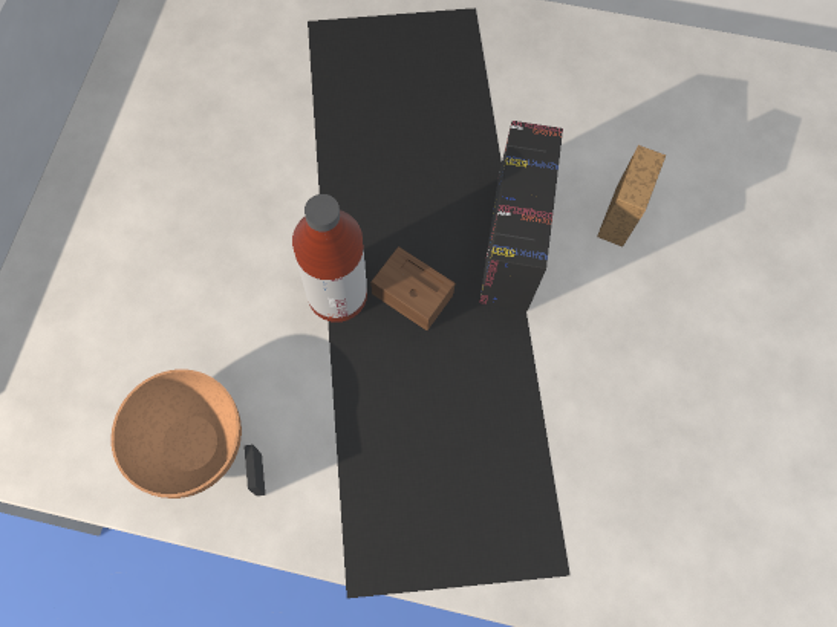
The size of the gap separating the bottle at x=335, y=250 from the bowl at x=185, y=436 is 4.9 in.
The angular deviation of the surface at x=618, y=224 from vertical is 0°.
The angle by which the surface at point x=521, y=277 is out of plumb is 0°.
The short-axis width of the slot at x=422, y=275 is 0.5 in.
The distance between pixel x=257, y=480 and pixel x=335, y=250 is 9.2 in.
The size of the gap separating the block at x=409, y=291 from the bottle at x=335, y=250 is 0.2 in.
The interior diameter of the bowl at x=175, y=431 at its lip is 4.5 in.
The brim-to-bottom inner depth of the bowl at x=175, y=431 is 2.4 in.
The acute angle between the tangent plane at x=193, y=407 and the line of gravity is 49°.
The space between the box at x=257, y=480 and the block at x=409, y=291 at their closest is 8.0 in.
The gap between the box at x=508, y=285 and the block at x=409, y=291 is 1.2 in.
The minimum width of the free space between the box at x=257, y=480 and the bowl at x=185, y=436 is 0.2 in.
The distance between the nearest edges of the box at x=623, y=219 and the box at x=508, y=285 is 2.6 in.
